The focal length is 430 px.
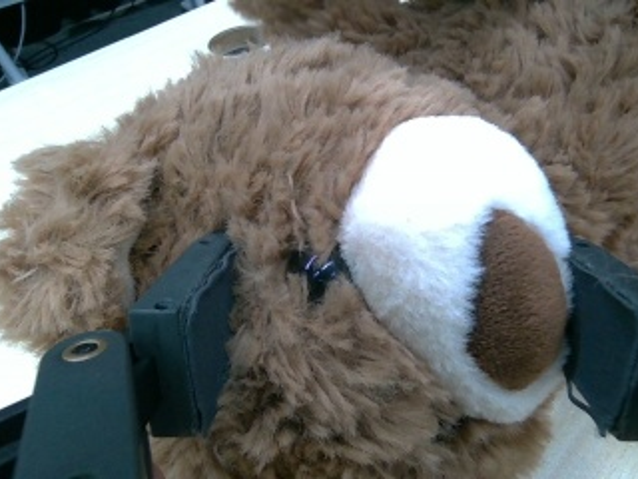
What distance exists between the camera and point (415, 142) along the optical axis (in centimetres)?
10.3

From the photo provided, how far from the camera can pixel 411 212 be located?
9.6 cm

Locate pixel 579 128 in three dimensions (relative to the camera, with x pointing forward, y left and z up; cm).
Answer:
(11.7, -7.4, 3.1)

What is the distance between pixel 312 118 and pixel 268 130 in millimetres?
13

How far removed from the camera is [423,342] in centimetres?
9.7

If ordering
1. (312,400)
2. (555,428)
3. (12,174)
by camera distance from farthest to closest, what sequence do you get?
(12,174)
(555,428)
(312,400)

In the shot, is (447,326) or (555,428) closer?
(447,326)

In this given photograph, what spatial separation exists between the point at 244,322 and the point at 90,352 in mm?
32

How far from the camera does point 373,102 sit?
0.095 meters

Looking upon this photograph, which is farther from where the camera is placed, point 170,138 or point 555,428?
point 555,428

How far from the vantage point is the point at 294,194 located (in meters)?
0.105

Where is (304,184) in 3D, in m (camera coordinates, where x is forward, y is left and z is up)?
(0.109, 0.004, 0.014)

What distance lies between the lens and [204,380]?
0.075m

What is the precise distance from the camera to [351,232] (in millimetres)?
102

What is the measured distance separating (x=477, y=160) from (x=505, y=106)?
4.0 centimetres

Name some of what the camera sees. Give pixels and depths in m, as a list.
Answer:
- white muzzle [457, 248]: 0.093 m

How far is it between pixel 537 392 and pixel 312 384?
0.048 meters

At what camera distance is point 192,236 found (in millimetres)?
97
